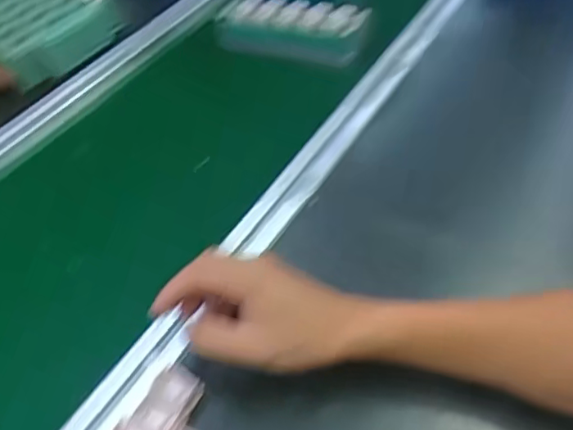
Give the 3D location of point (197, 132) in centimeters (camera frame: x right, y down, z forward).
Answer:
(-13.6, -12.6, 90.9)

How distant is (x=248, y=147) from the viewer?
946 millimetres

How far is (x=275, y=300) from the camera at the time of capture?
0.407 m

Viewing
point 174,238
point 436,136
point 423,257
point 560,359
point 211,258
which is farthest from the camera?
point 423,257

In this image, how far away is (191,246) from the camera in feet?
3.049

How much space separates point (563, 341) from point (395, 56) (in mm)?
467

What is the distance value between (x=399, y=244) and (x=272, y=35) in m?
0.595

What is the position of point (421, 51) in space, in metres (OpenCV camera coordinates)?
(0.172, -0.207, 0.760)

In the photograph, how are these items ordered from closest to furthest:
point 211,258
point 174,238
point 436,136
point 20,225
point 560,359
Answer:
1. point 560,359
2. point 211,258
3. point 20,225
4. point 174,238
5. point 436,136

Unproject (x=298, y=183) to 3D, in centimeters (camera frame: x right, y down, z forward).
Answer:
(1.2, -3.1, 58.5)

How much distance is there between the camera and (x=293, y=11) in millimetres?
753

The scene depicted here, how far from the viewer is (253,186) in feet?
3.218

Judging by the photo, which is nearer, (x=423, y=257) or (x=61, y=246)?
(x=61, y=246)

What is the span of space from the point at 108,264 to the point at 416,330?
1.837 feet

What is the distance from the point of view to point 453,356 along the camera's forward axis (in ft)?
1.298

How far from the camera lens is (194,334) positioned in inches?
16.57

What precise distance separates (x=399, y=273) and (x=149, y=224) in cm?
59.1

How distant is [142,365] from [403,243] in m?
0.857

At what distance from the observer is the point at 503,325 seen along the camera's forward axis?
15.51 inches

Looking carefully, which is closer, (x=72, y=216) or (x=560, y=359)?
(x=560, y=359)

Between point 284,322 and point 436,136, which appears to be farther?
point 436,136

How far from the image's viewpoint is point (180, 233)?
0.935m

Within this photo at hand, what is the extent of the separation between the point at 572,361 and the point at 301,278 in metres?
0.183
